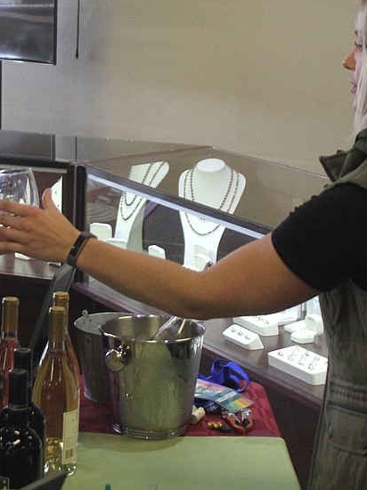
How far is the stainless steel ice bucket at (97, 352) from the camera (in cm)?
181.3
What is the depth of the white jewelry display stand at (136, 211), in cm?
274.6
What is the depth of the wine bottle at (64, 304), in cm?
154.5
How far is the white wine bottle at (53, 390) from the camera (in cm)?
157.3
